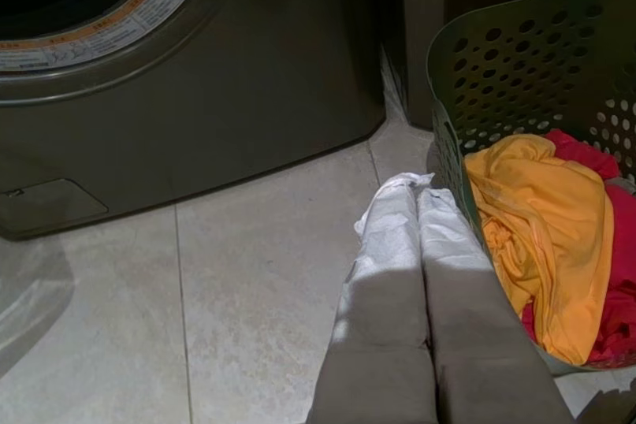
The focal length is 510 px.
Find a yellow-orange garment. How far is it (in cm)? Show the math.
Location: (541, 231)
Endpoints: (520, 135), (590, 350)
Apparent size = √((590 - 520)² + (350 - 135)²) = 226 px
True size ≈ 27.5 cm
Depth = focal length · true size / apparent size = 510 · 27.5 / 226 = 62.1 cm
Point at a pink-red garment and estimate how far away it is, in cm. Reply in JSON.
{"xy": [634, 269], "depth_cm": 60.3}
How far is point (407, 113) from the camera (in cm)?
83.6
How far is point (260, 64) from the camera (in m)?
0.633
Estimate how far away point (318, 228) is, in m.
0.810
